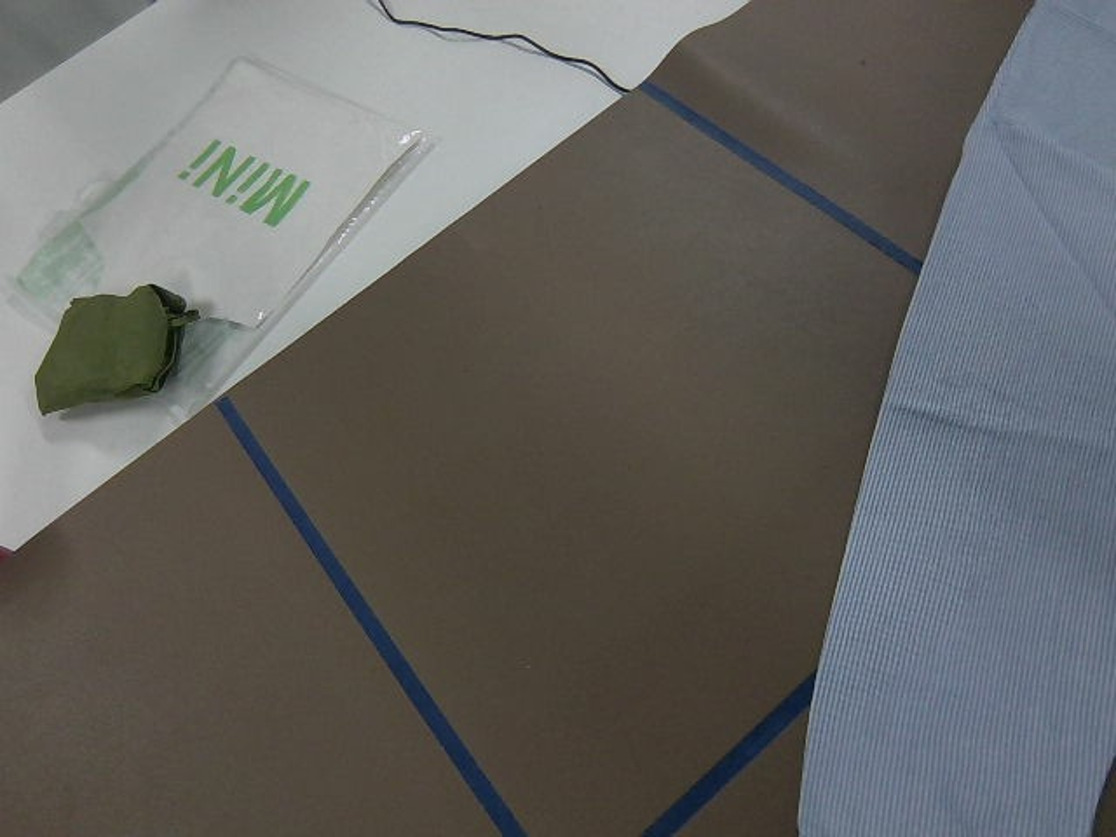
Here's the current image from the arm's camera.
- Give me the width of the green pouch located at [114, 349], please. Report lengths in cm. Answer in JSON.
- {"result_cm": 12.8}
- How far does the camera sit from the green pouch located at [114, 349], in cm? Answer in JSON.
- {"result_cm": 70.5}
